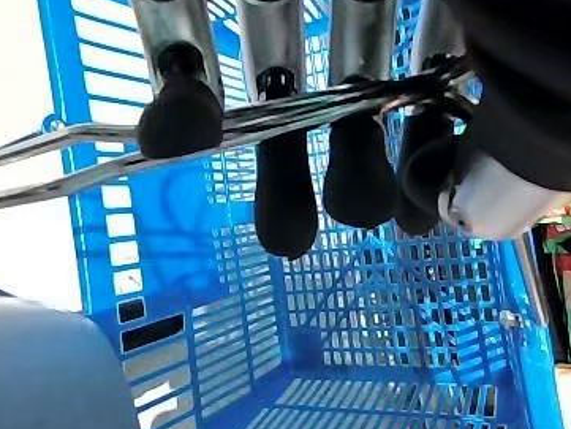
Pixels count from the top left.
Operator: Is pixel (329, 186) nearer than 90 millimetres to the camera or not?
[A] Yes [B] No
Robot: B
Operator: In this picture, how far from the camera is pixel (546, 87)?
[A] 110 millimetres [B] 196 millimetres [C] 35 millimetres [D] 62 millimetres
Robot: D
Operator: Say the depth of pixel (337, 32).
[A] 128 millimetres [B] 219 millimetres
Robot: A
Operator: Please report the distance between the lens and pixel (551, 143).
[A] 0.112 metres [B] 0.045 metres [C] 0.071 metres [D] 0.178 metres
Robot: C
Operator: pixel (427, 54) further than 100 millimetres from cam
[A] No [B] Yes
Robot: B
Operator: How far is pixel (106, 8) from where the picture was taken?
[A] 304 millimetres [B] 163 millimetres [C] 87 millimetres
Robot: A
